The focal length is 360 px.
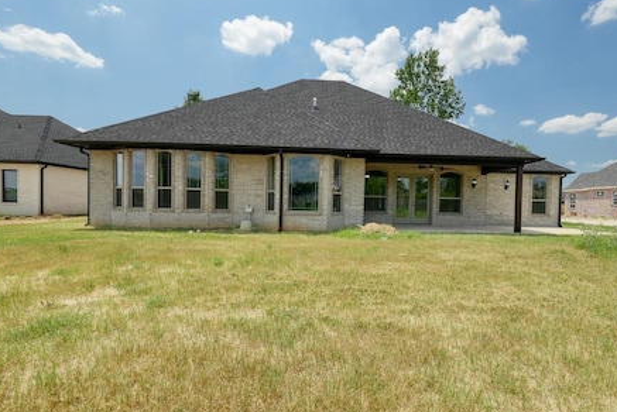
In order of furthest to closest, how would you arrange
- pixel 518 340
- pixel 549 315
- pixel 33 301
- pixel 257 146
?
pixel 257 146 > pixel 33 301 > pixel 549 315 > pixel 518 340

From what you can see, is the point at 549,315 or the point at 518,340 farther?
the point at 549,315

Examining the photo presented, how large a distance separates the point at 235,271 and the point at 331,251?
316 centimetres

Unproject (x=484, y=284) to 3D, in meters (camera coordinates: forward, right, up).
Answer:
(6.01, 3.09, -1.36)

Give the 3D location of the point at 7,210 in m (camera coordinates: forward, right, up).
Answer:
(22.72, -17.19, -0.31)

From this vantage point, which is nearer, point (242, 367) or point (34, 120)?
point (242, 367)

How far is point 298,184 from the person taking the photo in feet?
49.8

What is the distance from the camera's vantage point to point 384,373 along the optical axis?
2.94 m

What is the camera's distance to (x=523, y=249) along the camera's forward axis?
10085 millimetres

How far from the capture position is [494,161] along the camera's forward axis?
15.7 m

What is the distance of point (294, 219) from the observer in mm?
15174

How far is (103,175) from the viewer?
17330 mm

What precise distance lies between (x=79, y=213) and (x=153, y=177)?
12340 mm

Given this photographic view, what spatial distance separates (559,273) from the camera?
690 cm

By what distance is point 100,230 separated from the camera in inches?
586

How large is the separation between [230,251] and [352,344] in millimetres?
6391

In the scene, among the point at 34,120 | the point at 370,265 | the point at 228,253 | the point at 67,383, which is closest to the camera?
the point at 67,383

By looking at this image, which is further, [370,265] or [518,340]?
[370,265]

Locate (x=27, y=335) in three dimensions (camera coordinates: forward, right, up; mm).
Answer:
(3966, -2834, -1322)

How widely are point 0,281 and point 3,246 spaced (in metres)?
4.83

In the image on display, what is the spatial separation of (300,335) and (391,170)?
15.8 m

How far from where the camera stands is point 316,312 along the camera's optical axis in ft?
15.0

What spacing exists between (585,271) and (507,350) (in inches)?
209
